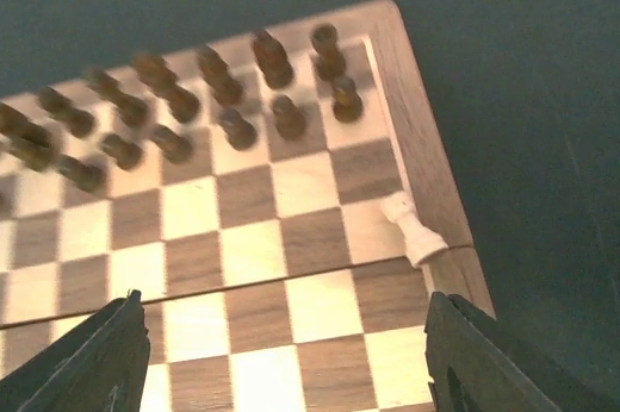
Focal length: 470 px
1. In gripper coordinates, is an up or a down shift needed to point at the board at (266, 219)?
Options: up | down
down
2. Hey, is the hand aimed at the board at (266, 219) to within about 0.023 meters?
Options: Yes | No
No
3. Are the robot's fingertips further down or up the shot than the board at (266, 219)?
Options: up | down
down
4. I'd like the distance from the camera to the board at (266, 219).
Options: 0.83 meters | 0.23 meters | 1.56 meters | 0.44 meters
0.23 meters
